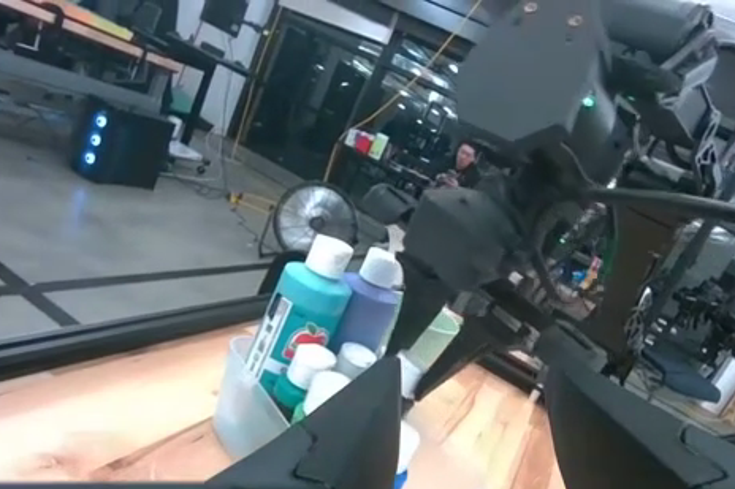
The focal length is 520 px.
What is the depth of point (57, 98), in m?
3.22
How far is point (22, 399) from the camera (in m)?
0.32
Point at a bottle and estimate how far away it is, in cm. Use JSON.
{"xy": [311, 298], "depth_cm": 33.9}
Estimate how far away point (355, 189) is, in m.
4.72
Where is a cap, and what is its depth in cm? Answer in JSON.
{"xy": [328, 258], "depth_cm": 34.6}
